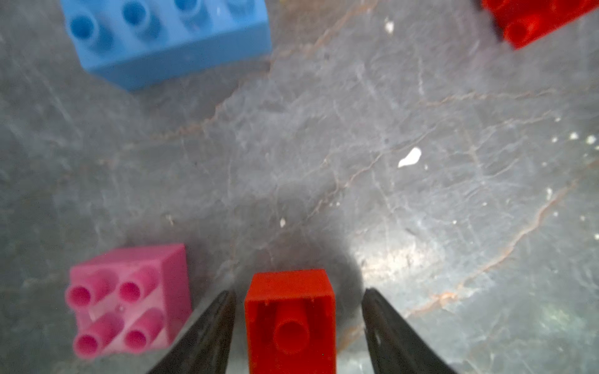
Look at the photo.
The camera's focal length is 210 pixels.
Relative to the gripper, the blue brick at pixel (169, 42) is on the left.
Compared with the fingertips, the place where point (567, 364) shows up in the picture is lower.
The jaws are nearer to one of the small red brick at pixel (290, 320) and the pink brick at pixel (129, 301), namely the small red brick.
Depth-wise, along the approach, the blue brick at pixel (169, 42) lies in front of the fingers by 20 mm.
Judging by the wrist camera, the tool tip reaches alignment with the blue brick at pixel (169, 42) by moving up.
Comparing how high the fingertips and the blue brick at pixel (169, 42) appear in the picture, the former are lower.
